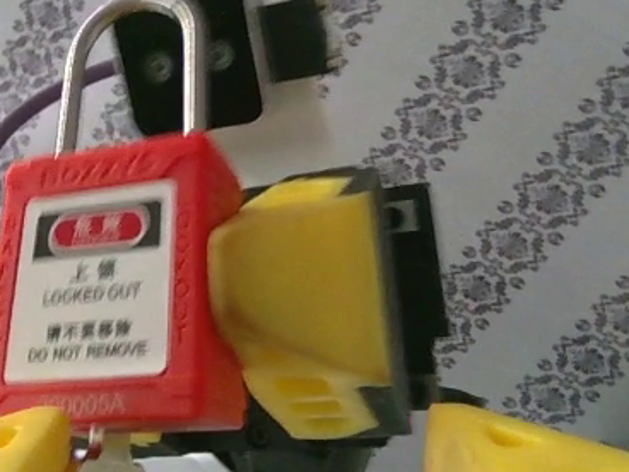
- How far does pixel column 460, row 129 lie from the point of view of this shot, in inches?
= 25.9
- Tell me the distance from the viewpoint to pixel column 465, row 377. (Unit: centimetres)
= 75.5
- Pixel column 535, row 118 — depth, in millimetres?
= 641
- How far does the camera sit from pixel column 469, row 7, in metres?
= 0.613
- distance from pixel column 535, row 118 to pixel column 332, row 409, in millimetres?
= 567
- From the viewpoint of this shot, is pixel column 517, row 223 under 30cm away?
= no
